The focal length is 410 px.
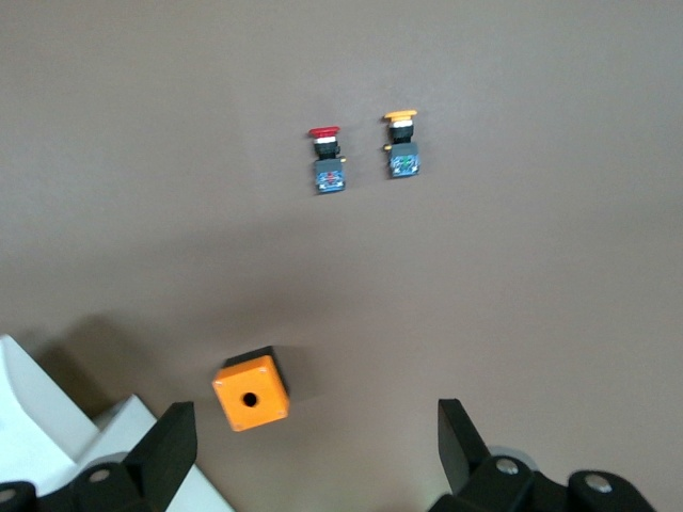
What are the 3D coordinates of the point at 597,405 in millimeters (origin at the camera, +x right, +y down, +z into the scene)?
(384, 225, 621)

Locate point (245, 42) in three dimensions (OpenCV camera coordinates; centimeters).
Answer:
(-11.7, -25.7, 48.8)

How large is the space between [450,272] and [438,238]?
5.2 centimetres

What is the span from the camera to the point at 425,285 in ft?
1.860

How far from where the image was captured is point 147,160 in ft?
1.695

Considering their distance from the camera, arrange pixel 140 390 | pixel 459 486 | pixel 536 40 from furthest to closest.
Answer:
pixel 140 390
pixel 536 40
pixel 459 486

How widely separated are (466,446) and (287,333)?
47.6cm

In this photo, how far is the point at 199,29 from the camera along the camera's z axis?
1.585 feet

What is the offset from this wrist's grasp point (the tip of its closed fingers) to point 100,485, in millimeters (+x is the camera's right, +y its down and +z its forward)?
(-48, -4, -65)

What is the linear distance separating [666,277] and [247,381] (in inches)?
23.38

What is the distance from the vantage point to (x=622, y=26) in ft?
1.637

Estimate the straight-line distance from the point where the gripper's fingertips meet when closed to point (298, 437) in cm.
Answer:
50.1

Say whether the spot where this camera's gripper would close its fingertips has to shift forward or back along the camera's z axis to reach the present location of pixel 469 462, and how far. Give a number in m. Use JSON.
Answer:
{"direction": "back", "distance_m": 0.050}

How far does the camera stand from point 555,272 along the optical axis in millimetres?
569

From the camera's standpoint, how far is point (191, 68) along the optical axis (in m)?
0.493

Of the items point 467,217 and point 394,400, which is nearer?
point 467,217

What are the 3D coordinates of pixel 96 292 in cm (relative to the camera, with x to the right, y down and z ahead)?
(-33.3, 4.7, 55.2)

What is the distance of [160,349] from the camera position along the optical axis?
1.882ft

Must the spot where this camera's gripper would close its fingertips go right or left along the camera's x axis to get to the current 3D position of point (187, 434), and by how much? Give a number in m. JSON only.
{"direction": "left", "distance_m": 0.044}

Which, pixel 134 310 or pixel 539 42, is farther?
pixel 134 310

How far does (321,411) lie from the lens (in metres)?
0.606

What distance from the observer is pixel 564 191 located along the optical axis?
1.784ft

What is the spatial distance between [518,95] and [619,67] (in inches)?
5.13

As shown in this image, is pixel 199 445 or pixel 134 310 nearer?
pixel 134 310

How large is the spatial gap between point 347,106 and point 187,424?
0.445m

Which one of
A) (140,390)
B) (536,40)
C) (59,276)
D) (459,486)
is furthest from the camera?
(140,390)

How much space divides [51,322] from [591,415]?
795 millimetres
